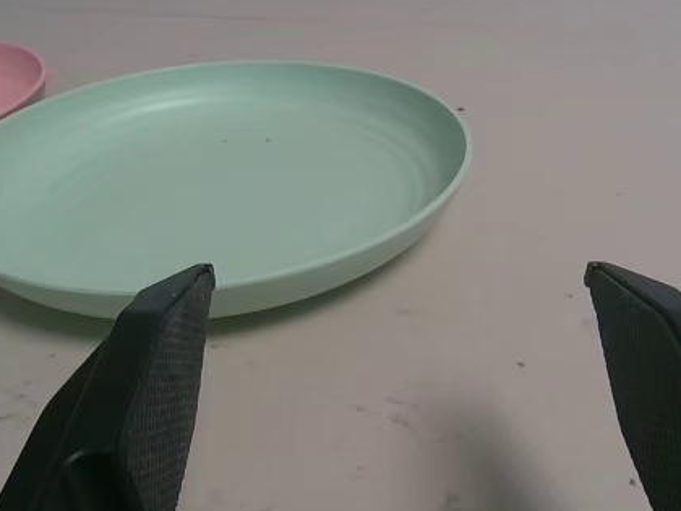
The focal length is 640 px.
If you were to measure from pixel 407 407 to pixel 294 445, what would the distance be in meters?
0.032

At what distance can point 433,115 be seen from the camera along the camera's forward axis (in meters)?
0.278

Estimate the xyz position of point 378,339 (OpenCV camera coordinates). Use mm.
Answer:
(12, 26, 197)

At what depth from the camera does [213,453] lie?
0.552 ft

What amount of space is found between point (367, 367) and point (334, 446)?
29 millimetres

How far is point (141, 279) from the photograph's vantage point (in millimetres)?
220

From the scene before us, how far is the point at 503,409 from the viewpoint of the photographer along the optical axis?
0.173 meters

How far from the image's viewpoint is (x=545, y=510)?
14.9 cm

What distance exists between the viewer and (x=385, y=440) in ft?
0.545

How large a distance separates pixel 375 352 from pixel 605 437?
0.219 ft

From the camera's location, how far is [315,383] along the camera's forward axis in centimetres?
18.3

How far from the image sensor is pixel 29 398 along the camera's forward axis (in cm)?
18.4

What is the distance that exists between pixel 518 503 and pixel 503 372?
42 millimetres

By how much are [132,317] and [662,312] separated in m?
0.082

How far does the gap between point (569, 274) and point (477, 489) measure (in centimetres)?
9.5

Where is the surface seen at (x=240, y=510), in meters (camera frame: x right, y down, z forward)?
(-0.024, 0.061, 0.154)

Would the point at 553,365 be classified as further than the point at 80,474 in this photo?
Yes

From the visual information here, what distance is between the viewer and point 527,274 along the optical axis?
0.725 feet

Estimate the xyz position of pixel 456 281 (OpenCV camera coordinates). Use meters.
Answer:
(0.040, 0.009, 0.220)
